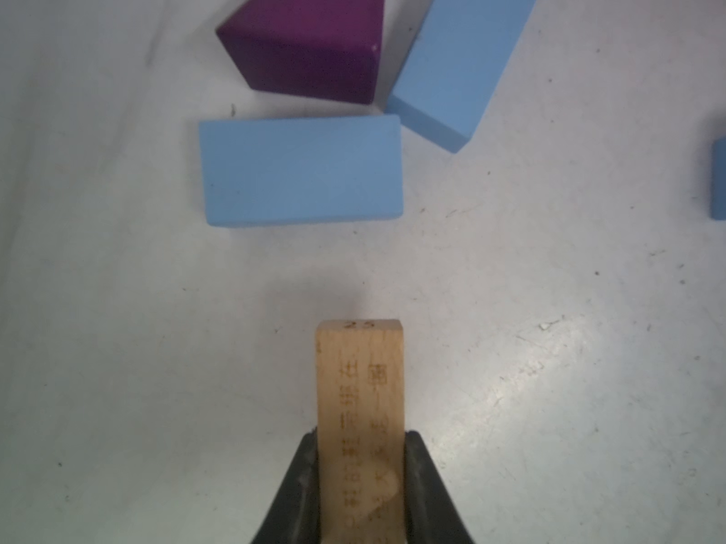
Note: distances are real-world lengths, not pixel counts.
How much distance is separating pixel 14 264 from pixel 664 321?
0.23 metres

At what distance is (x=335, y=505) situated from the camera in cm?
7.9

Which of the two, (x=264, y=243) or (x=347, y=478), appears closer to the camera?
(x=347, y=478)

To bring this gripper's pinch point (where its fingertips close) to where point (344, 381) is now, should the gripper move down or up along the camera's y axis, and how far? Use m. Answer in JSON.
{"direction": "up", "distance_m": 0.024}

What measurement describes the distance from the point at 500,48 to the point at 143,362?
14.8 cm

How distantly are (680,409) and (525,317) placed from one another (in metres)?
0.07

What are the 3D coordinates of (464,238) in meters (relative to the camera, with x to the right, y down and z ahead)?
(0.036, -0.011, 0.108)

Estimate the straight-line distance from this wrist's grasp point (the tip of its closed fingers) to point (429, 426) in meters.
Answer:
0.03

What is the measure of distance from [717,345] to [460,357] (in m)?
0.10

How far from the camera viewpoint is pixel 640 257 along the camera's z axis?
11.4 centimetres

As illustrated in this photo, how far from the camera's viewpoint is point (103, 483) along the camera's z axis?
0.346 ft

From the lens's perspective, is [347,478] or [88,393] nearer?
[347,478]

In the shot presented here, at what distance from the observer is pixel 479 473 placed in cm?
11.6

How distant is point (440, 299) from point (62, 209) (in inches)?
5.12

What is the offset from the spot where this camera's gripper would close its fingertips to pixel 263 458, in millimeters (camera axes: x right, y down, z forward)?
(-33, 13, 14)

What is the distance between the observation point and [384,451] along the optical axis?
0.08 metres

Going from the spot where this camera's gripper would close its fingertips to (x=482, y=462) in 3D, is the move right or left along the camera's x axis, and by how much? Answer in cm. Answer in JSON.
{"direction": "right", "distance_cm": 4.7}

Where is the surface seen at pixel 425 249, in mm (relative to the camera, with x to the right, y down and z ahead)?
(22, -8, 108)

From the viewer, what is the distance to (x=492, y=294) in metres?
0.11

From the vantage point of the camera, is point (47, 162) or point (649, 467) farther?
point (649, 467)

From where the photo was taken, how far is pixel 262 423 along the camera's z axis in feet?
0.35

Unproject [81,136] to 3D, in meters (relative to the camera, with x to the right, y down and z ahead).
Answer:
(-0.091, -0.041, 0.096)

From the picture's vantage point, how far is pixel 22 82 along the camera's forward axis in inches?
3.66

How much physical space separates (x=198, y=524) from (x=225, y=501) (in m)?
0.01

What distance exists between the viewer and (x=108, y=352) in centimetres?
10.2
